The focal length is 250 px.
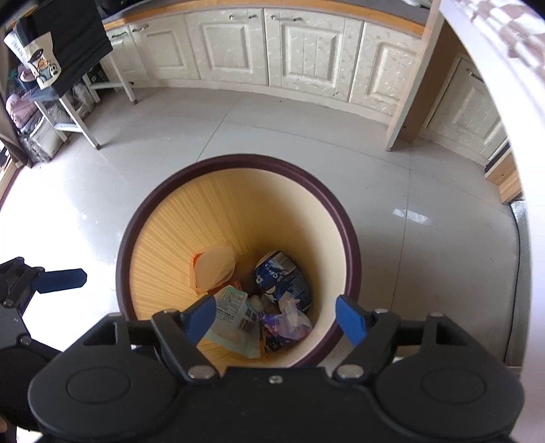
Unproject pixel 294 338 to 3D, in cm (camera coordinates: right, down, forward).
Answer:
(1.9, 12.3, 29.2)

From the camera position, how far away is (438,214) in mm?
781

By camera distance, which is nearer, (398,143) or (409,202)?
(409,202)

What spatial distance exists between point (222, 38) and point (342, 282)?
1.03 m

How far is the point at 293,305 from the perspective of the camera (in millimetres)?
297

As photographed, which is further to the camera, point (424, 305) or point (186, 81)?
point (186, 81)

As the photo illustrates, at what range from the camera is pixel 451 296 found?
0.68 meters

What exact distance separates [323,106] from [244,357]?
1.01 m

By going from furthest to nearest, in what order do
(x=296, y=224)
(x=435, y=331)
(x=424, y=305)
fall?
(x=424, y=305), (x=296, y=224), (x=435, y=331)

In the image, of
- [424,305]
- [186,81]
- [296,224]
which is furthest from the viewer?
[186,81]

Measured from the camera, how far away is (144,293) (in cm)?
24.9

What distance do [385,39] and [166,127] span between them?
3.092 ft

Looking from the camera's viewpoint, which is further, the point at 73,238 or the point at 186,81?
the point at 186,81

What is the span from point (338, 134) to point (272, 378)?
0.99 m

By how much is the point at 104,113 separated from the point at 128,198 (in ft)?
2.43

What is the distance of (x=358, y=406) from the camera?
44 millimetres

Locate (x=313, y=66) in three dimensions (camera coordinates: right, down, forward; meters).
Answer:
(0.132, -0.646, 0.804)

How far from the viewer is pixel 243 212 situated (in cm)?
35.8

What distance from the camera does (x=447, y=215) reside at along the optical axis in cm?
77.9

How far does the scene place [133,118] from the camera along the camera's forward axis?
1.03m

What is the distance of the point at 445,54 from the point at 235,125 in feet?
2.69

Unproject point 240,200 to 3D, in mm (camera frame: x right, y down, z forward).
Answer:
(-50, -48, 331)

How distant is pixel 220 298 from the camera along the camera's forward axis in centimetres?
34.2
